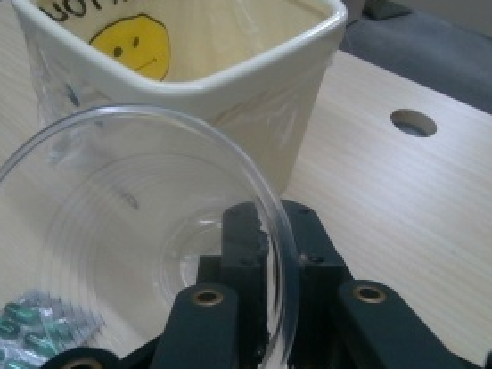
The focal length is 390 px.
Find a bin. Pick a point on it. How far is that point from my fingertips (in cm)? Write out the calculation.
Where the fingertips would meet: pixel (260, 227), depth ≈ 11.2 cm
Bin: pixel (218, 56), depth ≈ 33.8 cm
Ahead = object depth - fingertip depth = 33.8 - 11.2 = 22.6 cm
Right of the fingertips ≈ -1.8 cm
Down from the fingertips ≈ -13.6 cm
Straight-line distance = √(ahead² + right² + down²) = √(22.6² + (-1.8)² + (-13.6)²) = 26.4 cm
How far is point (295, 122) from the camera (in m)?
0.261
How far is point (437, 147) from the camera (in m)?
0.390
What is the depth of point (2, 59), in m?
0.439
